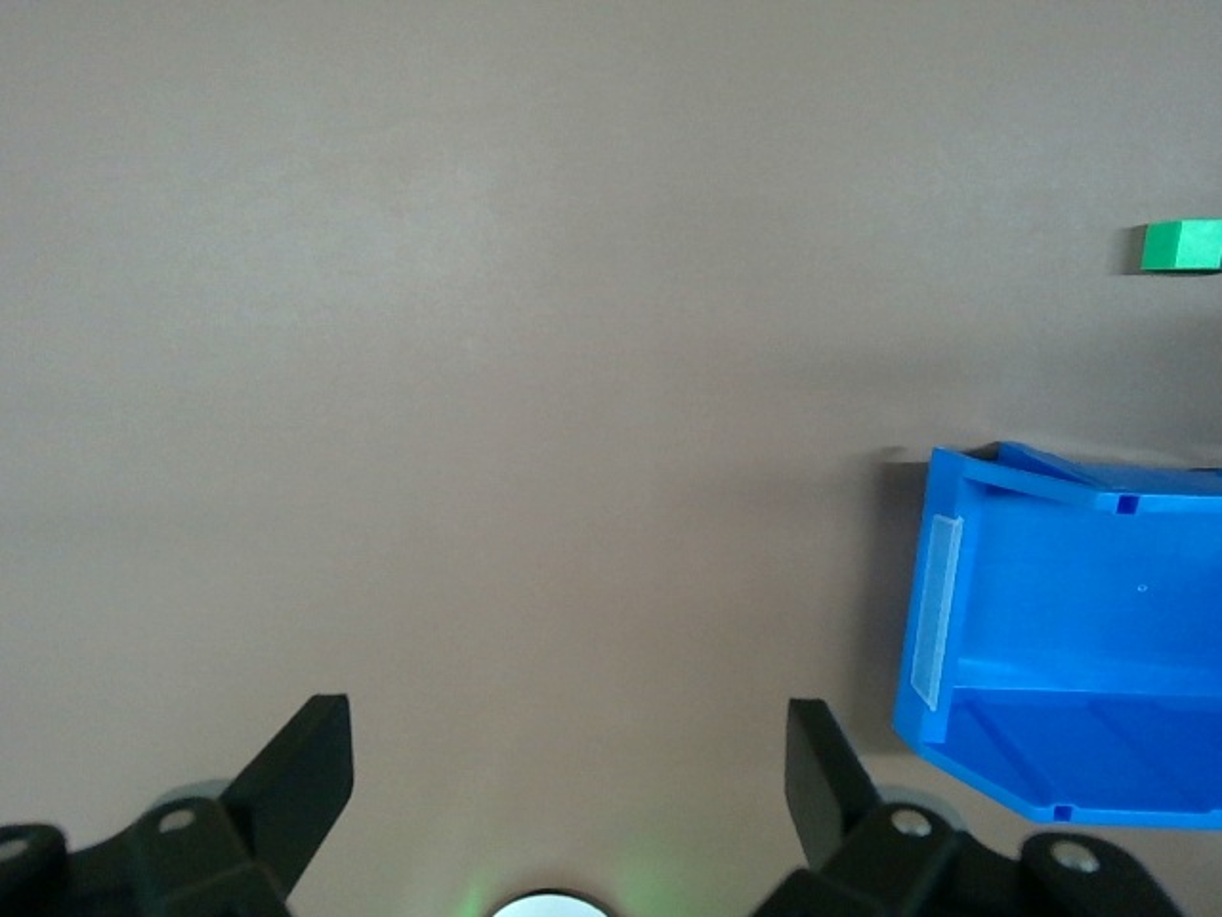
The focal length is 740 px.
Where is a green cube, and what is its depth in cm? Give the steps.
Pixel: (1180, 243)
Edge pixels: (1181, 220), (1181, 270)
Apparent size = 270 - 220 = 50 px
Real size ≈ 3.4 cm
Distance from the camera = focal length * real size / apparent size = 740 * 3.4 / 50 = 50.3 cm
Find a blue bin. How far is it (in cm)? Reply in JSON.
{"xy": [1062, 669], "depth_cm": 63.3}
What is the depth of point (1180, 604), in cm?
61.6
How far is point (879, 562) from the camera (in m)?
0.61
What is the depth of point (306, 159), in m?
0.56
